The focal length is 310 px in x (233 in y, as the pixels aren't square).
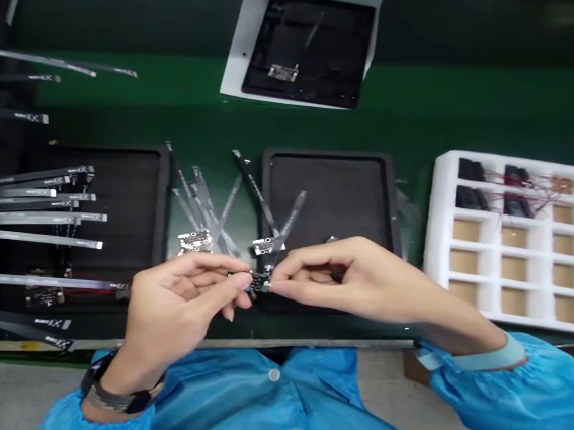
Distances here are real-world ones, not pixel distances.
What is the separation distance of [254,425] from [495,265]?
34.6cm

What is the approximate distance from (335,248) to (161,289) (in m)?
0.135

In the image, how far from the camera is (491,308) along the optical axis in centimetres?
36.5

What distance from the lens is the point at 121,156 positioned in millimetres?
368

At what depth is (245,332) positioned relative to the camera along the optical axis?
12.64 inches

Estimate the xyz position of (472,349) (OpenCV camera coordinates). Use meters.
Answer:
(0.134, 0.131, 0.243)

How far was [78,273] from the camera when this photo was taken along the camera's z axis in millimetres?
295

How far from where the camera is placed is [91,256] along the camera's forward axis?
0.302 metres

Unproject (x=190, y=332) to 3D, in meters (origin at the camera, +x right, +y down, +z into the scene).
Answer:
(-0.069, 0.111, 0.204)

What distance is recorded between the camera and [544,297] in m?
0.389

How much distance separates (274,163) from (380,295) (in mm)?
244

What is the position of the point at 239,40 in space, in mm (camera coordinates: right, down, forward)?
(-72, -317, 481)

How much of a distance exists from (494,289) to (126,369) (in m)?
0.384

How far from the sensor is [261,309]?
328 mm

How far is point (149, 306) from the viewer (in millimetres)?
203

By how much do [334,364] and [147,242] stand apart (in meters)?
0.395

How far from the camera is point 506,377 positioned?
245mm

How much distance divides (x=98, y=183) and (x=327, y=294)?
0.300 metres
